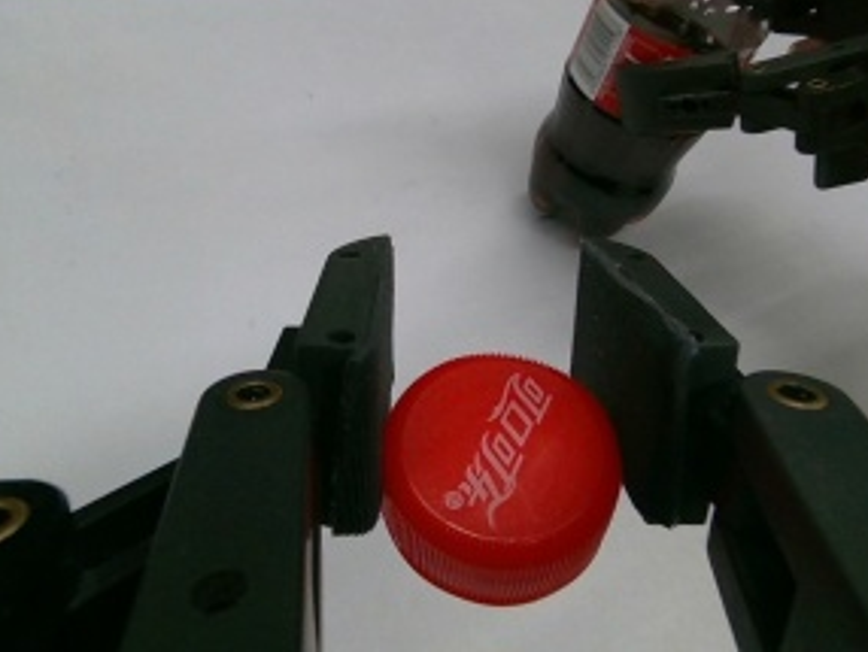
Query: Would a 3 in slot accommodate the red bottle cap widthwise?
Result: yes
Query: How far back from the lens is the red bottle cap?
Result: 3.3 in
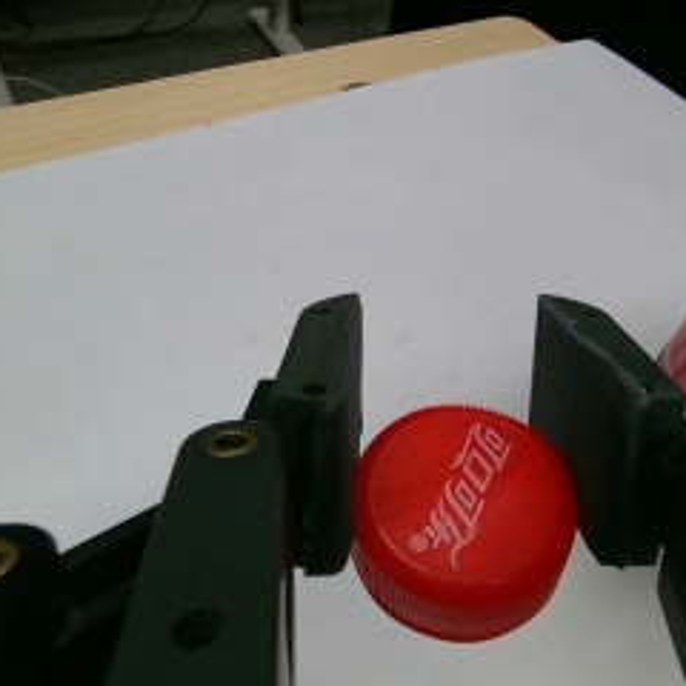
Query: Would a 0.6 in slot accommodate the cap widthwise?
Result: no
Query: How far back from the lens is the cap?
Result: 3.3 in
